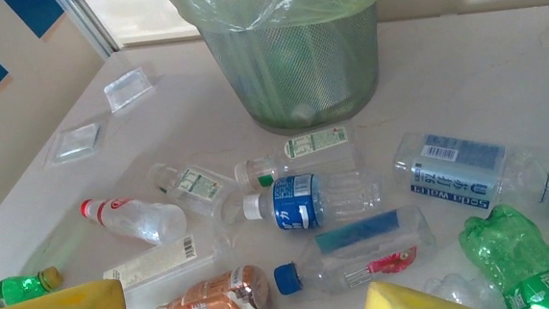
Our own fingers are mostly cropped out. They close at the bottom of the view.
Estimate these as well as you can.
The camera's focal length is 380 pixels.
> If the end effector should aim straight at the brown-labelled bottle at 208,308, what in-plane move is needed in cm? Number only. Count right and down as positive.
[-3.6, 23.3]
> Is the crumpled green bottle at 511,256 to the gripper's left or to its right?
right
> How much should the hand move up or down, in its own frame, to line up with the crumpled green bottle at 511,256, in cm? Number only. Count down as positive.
14.0
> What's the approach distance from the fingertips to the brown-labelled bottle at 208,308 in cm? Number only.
21.0
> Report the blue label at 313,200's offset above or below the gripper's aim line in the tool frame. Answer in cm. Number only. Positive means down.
15.0
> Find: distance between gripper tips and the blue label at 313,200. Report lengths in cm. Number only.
33.2
